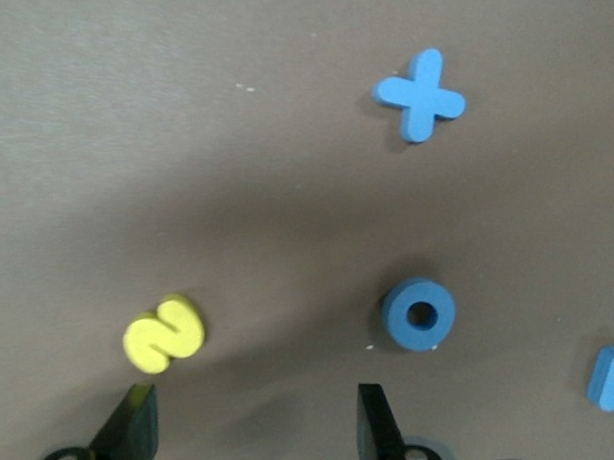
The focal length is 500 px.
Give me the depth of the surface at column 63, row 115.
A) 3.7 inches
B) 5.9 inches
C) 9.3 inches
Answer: B
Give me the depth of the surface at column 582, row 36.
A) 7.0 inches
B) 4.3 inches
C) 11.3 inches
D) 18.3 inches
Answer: A
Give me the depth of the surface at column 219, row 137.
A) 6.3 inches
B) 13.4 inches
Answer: A
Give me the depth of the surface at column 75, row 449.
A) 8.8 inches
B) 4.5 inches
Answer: B
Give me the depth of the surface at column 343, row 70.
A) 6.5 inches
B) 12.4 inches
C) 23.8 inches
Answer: A
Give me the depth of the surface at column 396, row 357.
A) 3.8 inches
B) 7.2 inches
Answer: B
